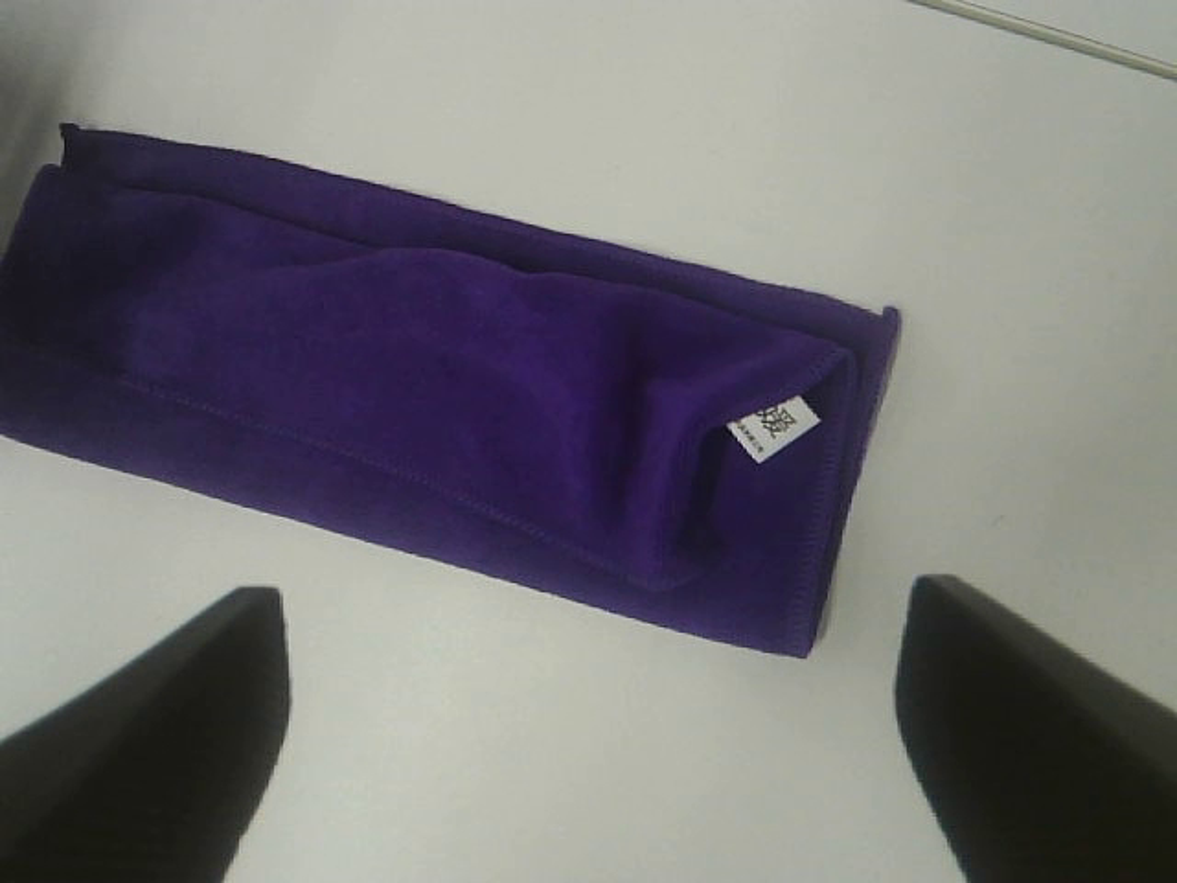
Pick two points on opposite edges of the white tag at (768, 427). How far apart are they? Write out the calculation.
Physical size ≈ 2.4 cm
Endpoints: (742, 446), (804, 402)
Apparent size = √((804 - 742)² + (446 - 402)²) = 76 px
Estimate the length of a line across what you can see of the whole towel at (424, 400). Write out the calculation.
Physical size ≈ 12.2 cm
Endpoints: (389, 547), (470, 211)
Apparent size = √((470 - 389)² + (547 - 211)²) = 346 px
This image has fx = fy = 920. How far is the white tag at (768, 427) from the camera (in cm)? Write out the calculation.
Distance = focal length · physical size / apparent size = 920 · 2.4 / 76 = 29.1 cm
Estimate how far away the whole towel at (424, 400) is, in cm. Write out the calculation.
Distance = focal length · physical size / apparent size = 920 · 12.2 / 346 = 32.4 cm
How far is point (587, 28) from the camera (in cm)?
32.2
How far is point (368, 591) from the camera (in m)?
0.328
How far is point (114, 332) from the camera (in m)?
0.343
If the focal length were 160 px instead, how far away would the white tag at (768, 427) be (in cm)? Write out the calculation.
Distance = focal length · physical size / apparent size = 160 · 2.4 / 76 = 5.1 cm
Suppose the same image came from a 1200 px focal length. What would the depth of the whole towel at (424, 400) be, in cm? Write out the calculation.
Distance = focal length · physical size / apparent size = 1200 · 12.2 / 346 = 42.3 cm
